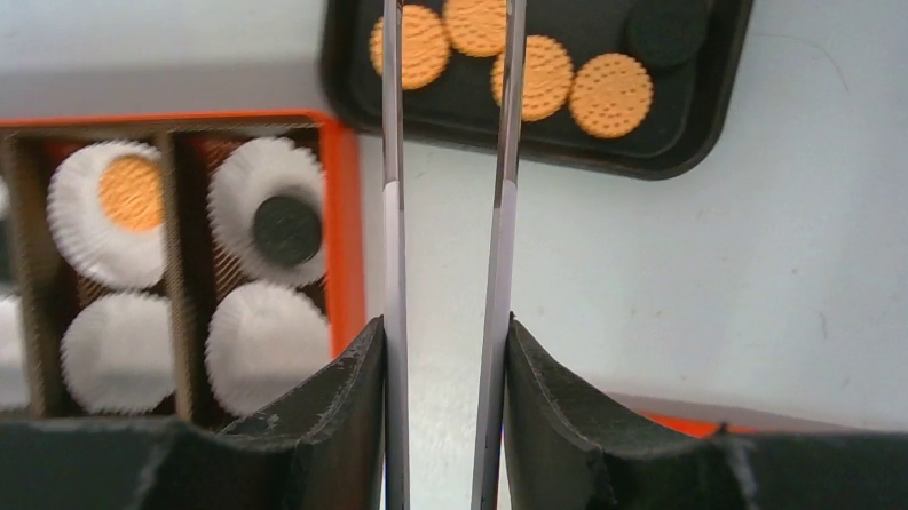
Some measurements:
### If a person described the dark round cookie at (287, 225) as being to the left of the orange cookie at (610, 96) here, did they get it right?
Yes

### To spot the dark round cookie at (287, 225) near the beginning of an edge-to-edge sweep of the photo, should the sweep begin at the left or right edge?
Left

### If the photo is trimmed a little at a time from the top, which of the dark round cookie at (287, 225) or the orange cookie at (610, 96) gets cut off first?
The orange cookie

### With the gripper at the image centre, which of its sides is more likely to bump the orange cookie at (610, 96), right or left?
Right

